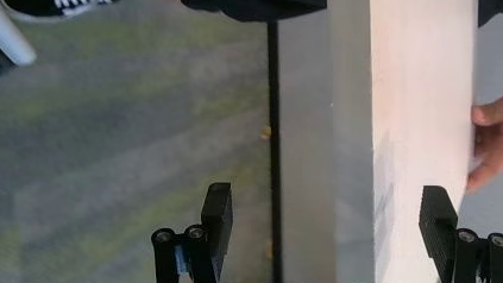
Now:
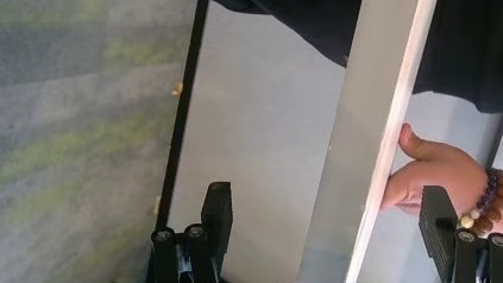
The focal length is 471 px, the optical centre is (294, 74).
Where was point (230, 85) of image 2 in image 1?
[314, 118]
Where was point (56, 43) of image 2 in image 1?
[149, 110]
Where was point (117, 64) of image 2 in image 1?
[205, 120]
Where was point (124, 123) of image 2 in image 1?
[223, 173]
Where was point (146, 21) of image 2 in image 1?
[224, 75]
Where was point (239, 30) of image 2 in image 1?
[312, 64]
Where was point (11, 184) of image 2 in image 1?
[133, 246]
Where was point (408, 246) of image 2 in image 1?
out of view
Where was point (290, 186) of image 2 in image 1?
hidden
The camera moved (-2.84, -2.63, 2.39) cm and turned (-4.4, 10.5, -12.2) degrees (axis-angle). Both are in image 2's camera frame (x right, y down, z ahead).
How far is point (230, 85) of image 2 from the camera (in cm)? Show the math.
Match in image 1: (314, 118)
Lens distortion: small
With the camera's turn undone = (314, 118) rotated by (4.4, -10.5, 12.2) degrees = (222, 76)
Disparity in y = 76 - 85 = -9 px, too small to triangulate
Depth by eye ≈ 153.9 cm
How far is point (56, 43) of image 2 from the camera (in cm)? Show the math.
Match in image 1: (149, 110)
Lens distortion: small
With the camera's turn undone = (149, 110) rotated by (4.4, -10.5, 12.2) degrees = (47, 32)
Disparity in y = 32 - 43 = -11 px
Pixels from centre = 32 - 74 = -42 px
Depth = (focal length * move down - pixels from centre * move ahead) / disparity = (471 * (-2.63) - (-42) * 2.39) / (-11) = (-1238.73 - (-100.38)) / (-11) = -1138.35 / (-11) = 103.5 cm
